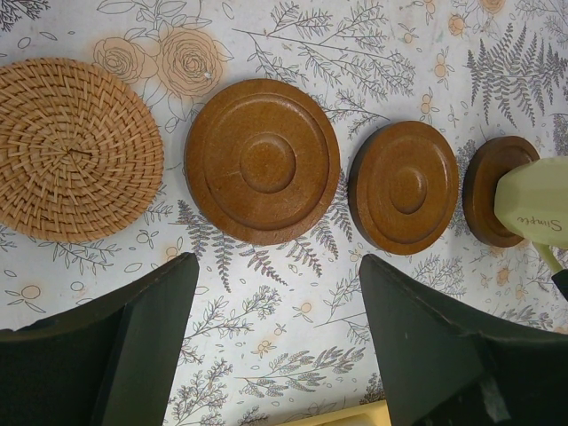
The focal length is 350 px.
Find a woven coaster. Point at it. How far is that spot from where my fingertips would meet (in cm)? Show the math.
Where the fingertips would meet: pixel (277, 261), depth: about 14.9 cm
Woven coaster: pixel (82, 150), depth: about 18.8 cm
Forward = object depth - fingertip depth = 18.8 - 14.9 = 3.9 cm
Right of the fingertips: about -10.9 cm
Down from the fingertips: about -5.6 cm
Distance = sqrt(forward^2 + right^2 + down^2) = sqrt(3.9^2 + (-10.9)^2 + (-5.6)^2) = 12.9 cm
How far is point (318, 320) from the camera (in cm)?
27.0
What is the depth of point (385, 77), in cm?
27.3
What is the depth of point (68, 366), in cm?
6.2
